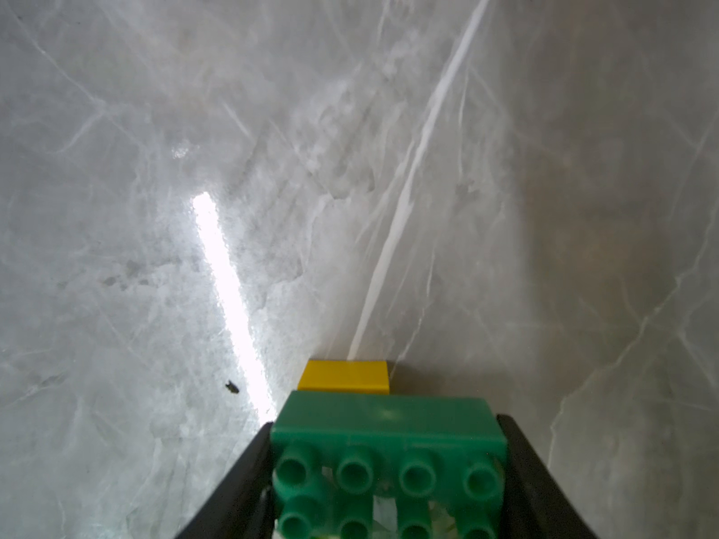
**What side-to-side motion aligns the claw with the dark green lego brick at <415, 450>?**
Right 1.1 centimeters.

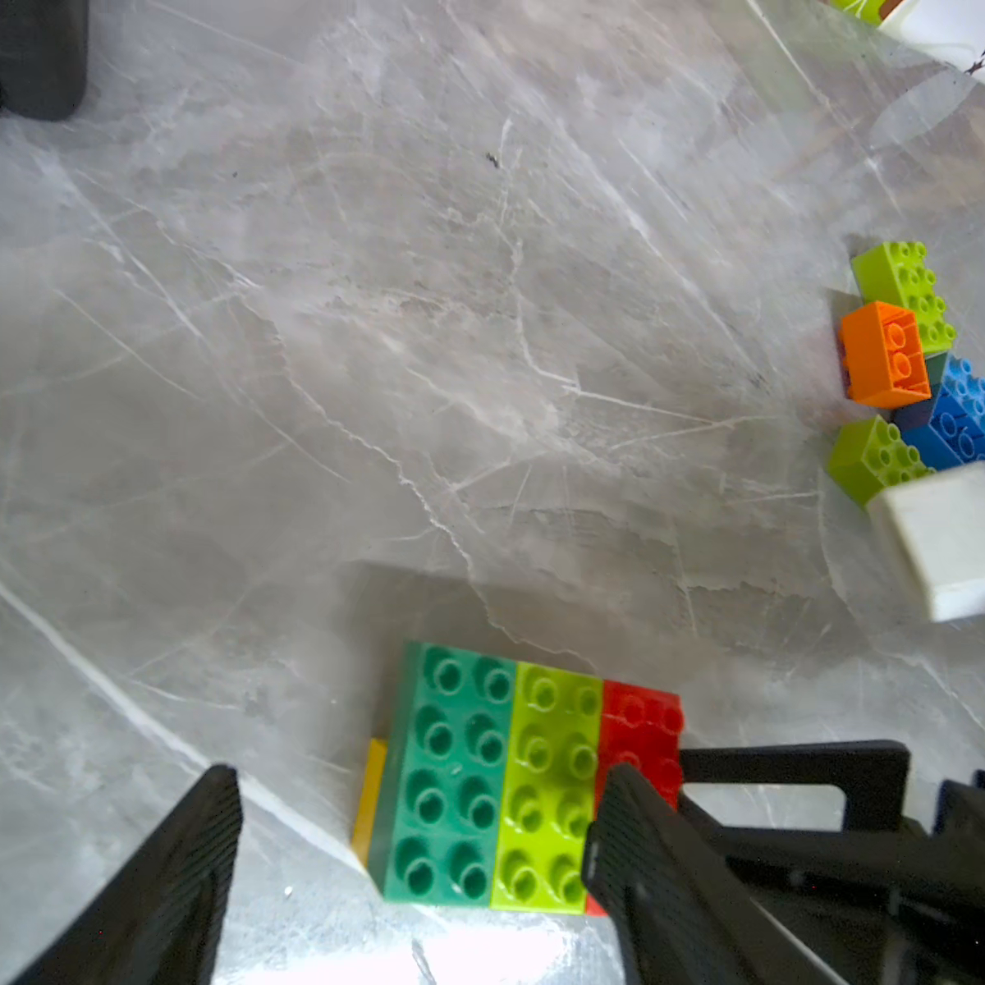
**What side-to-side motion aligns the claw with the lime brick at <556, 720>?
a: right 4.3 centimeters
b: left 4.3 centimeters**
a: right 4.3 centimeters

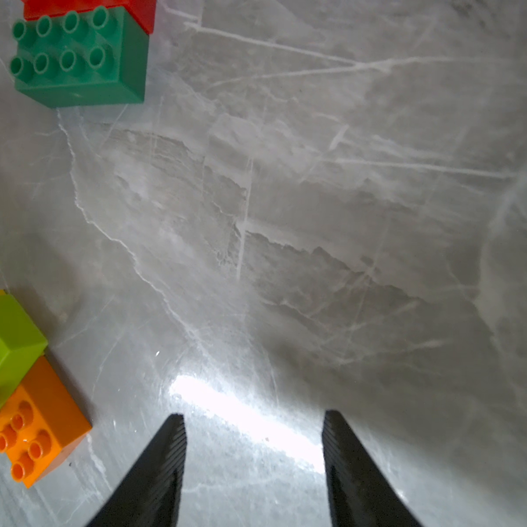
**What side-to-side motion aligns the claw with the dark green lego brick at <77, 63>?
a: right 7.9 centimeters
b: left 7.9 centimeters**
b: left 7.9 centimeters

